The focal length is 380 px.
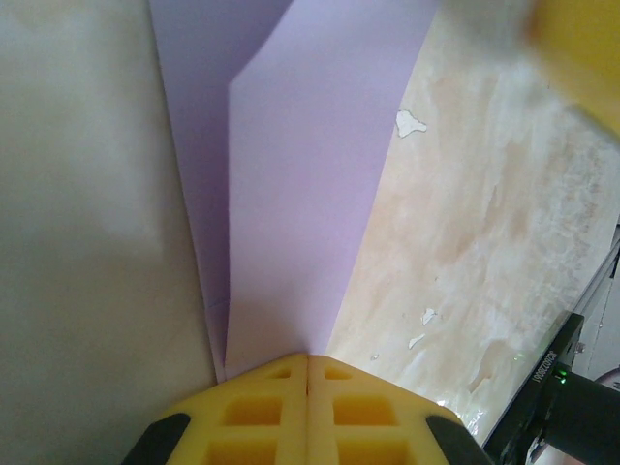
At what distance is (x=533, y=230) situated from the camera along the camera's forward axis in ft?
0.67

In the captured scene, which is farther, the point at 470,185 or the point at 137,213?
the point at 470,185

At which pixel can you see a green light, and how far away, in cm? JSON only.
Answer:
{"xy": [560, 378], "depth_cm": 30.3}

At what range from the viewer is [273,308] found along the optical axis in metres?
0.08

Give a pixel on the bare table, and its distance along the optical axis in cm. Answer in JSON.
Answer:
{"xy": [484, 242], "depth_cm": 16.1}

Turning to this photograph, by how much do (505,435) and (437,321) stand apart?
0.18 meters

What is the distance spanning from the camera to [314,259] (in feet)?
0.29

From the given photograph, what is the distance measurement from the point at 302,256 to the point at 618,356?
675 millimetres

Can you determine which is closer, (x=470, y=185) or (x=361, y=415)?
(x=361, y=415)

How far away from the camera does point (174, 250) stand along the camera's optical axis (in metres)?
0.06

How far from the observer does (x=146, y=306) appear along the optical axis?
0.207 feet

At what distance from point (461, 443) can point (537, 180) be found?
0.17 metres

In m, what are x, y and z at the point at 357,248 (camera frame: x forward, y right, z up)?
(0.099, 0.014, -0.003)

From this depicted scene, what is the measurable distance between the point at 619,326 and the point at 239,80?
67.9 cm

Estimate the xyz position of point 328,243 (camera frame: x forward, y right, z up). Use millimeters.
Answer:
(91, 6, -2)

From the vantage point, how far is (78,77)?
1.92 inches

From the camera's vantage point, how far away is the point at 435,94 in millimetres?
107

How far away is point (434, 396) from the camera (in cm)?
16.5

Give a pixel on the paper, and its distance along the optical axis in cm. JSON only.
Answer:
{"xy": [291, 194], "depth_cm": 7.9}
